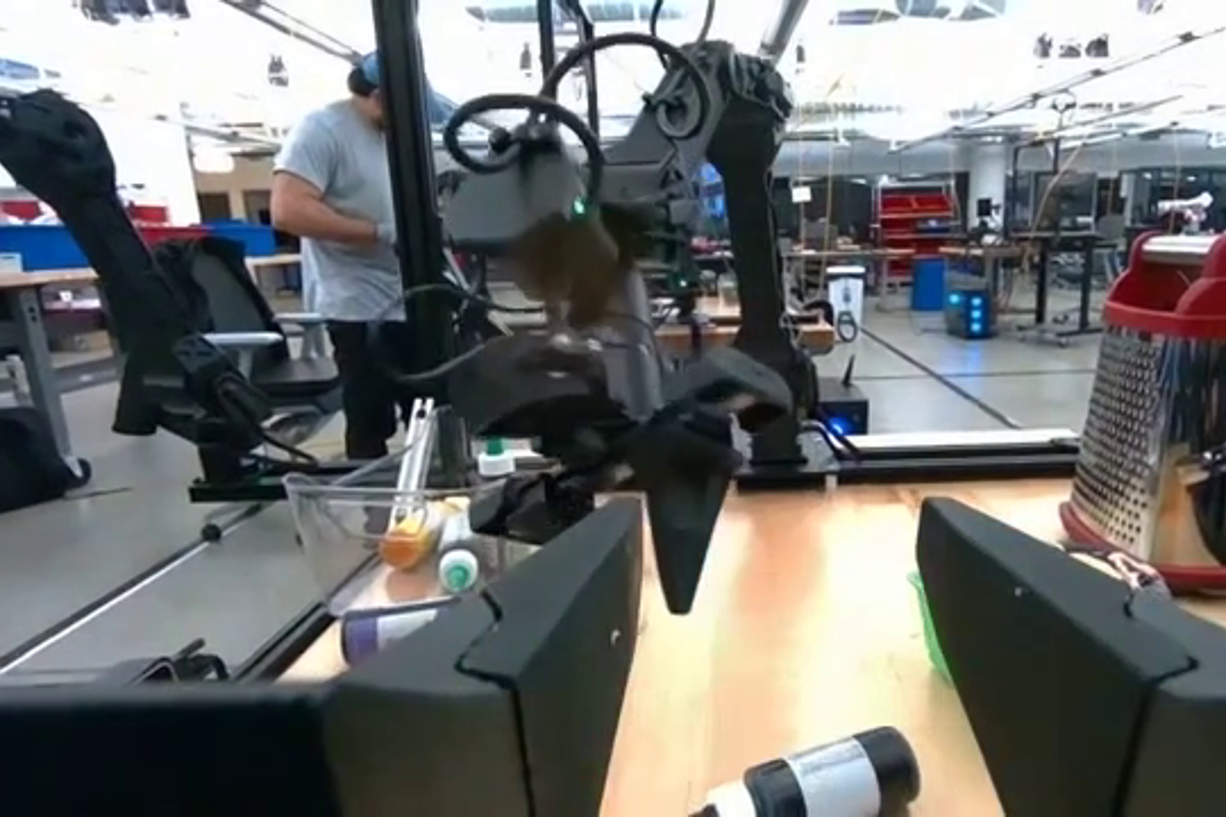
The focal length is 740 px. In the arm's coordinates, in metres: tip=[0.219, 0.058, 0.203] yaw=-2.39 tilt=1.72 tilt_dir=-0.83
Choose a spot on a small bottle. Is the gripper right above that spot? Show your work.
Small bottle: pixel (852, 779)
Where the gripper would land: below the image
Gap right in the image ~ 0.040 m
Gap up in the image ~ 0.184 m
Image right, in the arm's axes = (cos(yaw), sin(yaw)) = (cos(-2.39), sin(-2.39)) = (-0.731, -0.683)
Image up, in the arm's axes = (-sin(yaw), cos(yaw)) = (0.683, -0.731)
Move = gap right * image right + gap up * image up = 0.040 * (-0.731, -0.683) + 0.184 * (0.683, -0.731) = (0.096, -0.162) m
Target = tip + move = (0.219, 0.058) + (0.096, -0.162) = (0.315, -0.104) m
Distance to move = sqrt(0.096**2 + (-0.162)**2) = 0.188 m
Lined up (within 0.02 m)? 0.188 >= 0.02, so no
